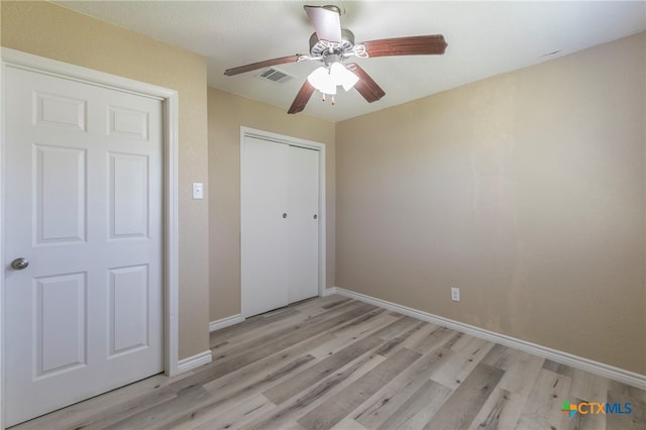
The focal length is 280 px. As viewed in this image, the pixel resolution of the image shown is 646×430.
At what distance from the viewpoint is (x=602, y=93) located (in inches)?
77.1

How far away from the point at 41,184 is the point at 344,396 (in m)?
2.19

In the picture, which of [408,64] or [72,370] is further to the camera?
[408,64]

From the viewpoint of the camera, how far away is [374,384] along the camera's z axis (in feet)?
6.27

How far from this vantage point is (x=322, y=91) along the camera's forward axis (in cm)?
170

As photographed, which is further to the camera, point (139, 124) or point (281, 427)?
point (139, 124)

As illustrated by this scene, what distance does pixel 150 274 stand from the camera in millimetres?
1967

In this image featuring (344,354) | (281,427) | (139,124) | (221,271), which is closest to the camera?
(281,427)

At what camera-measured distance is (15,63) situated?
147 centimetres

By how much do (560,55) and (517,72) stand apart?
28cm

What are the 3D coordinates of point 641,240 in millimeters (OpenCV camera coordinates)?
(2095, 169, 1840)

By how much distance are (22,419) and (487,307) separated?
3.29 m

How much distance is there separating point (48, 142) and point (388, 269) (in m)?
3.05

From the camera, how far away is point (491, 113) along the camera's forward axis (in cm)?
246

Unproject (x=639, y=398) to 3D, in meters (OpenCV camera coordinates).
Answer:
(1.97, 1.14, 1.74)

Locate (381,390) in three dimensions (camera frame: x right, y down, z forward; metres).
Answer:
(0.38, 1.16, 1.85)

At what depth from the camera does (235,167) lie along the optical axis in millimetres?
2869

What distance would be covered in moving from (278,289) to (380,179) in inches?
69.7

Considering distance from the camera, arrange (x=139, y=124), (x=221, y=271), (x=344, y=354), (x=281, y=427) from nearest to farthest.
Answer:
(x=281, y=427), (x=139, y=124), (x=344, y=354), (x=221, y=271)

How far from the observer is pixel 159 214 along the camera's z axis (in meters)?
2.00

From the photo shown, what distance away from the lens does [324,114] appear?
11.3ft

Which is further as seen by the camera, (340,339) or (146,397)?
(340,339)

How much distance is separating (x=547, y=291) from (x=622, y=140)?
1173 millimetres
